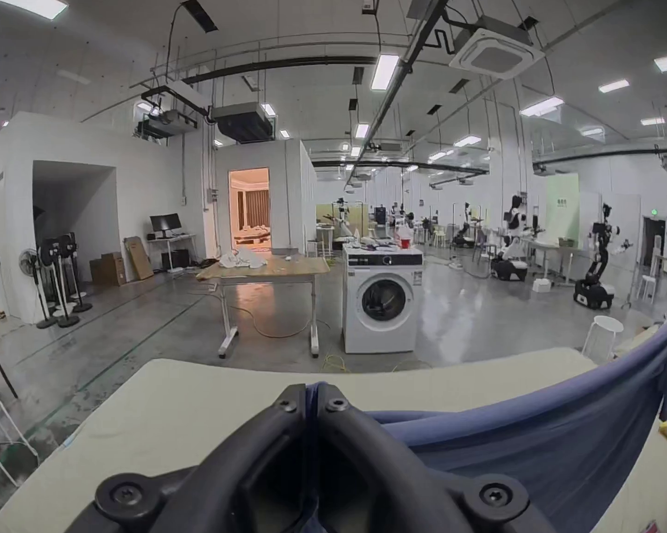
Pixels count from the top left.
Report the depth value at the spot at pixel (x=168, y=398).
69.1 centimeters
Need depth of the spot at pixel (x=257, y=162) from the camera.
641.0 centimeters
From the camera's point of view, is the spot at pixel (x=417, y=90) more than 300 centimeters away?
yep
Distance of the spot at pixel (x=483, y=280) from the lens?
440.9 centimeters
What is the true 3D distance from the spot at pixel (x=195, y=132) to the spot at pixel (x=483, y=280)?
729.2 centimeters
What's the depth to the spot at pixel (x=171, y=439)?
52.4 centimeters
